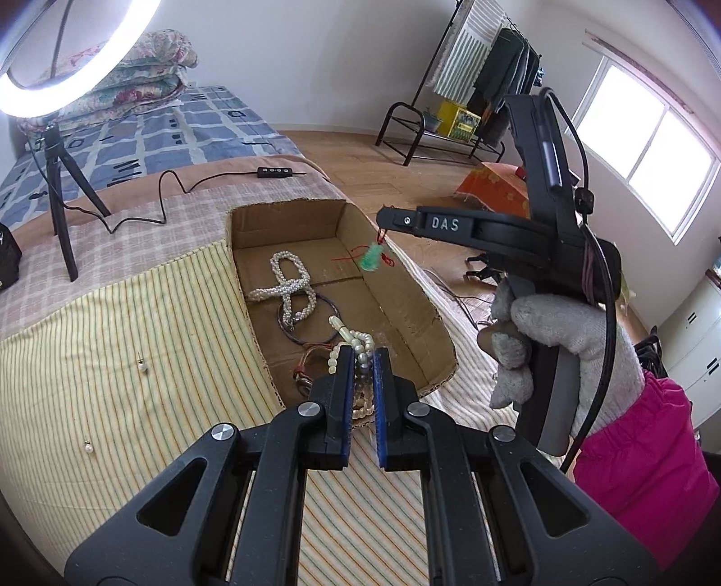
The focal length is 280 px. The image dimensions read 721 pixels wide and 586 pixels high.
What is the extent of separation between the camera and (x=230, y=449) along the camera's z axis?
5.5 centimetres

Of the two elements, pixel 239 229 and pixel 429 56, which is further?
pixel 429 56

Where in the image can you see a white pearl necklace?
(289, 284)

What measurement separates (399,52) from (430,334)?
2055 mm

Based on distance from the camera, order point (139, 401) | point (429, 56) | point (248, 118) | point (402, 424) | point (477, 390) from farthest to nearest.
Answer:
point (429, 56)
point (248, 118)
point (477, 390)
point (139, 401)
point (402, 424)

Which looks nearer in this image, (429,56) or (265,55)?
(265,55)

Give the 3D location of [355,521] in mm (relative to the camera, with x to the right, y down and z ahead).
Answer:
(-5, 199, 171)

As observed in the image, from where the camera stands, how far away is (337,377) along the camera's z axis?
9.3 cm

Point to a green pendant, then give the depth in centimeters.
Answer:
(372,262), 23.0 centimeters

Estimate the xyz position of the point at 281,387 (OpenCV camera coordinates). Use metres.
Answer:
(-0.072, 0.092, 0.230)

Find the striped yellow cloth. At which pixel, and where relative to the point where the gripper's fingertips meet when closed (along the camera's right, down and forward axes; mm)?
(135, 316), offset (-237, -1, 89)

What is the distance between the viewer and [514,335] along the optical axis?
0.452 ft

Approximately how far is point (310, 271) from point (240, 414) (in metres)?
0.187

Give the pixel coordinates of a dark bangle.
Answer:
(316, 318)

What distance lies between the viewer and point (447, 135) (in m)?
1.783

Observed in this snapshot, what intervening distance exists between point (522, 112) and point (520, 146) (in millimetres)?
21

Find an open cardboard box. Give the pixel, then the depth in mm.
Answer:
(433, 325), 278 mm

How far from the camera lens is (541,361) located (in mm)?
131

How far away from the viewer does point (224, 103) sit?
820 mm

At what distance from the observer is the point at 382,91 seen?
1.678m

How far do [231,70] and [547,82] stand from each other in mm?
2809

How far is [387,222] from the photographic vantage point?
21.5 cm
